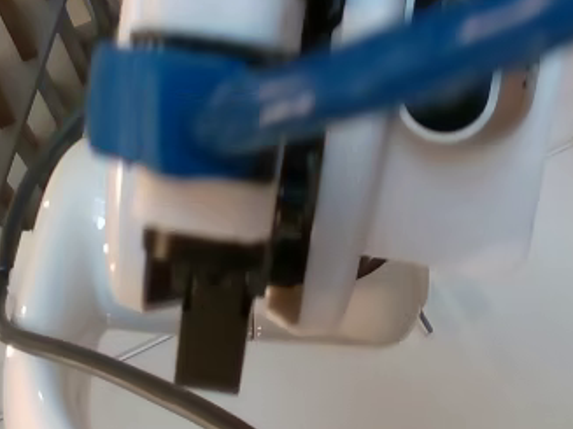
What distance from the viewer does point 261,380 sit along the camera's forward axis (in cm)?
159.4

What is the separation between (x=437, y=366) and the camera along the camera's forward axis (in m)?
1.572

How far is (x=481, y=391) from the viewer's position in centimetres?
154.9

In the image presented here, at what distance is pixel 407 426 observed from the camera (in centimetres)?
154.4

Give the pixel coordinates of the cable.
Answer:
(488,16)

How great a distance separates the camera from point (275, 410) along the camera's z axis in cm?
157.2

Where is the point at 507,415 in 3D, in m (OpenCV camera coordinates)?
(0.312, 0.284, 1.532)

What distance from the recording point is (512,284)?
159.7 centimetres

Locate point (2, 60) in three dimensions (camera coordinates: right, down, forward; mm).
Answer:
(-1160, -631, 4336)

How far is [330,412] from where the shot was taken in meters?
1.564

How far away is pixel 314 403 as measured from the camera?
5.155ft
